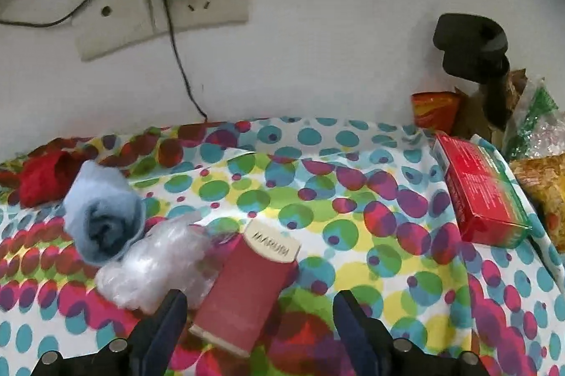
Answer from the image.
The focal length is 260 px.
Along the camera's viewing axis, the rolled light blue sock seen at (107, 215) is 132mm out.
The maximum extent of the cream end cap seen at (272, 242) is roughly 28mm.
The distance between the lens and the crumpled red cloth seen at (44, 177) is 180mm.
